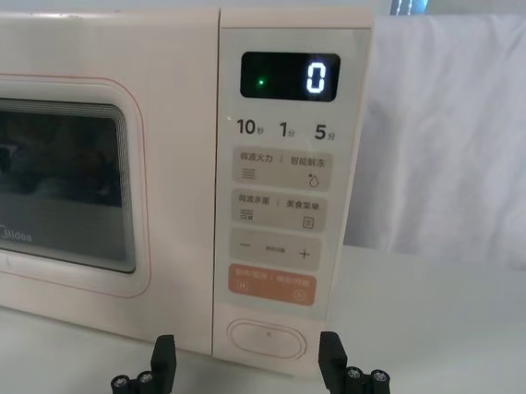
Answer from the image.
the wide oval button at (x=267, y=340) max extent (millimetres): 57
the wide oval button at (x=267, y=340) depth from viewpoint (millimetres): 263
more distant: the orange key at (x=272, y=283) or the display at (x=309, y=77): orange key
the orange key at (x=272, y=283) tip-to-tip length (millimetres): 58
